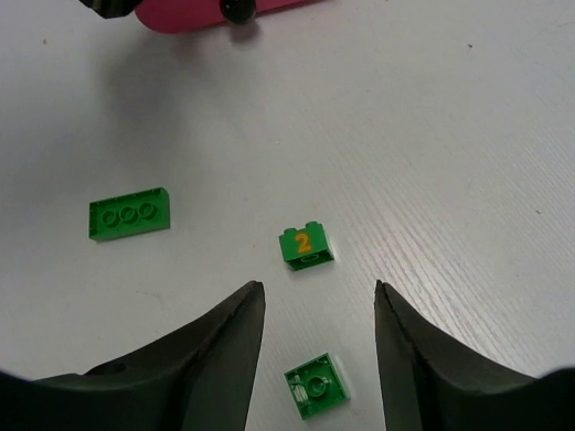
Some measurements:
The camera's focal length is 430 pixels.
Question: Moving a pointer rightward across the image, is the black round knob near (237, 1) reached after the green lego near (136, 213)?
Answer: yes

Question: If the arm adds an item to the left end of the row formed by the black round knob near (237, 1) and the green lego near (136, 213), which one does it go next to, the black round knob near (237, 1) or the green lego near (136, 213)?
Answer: the green lego

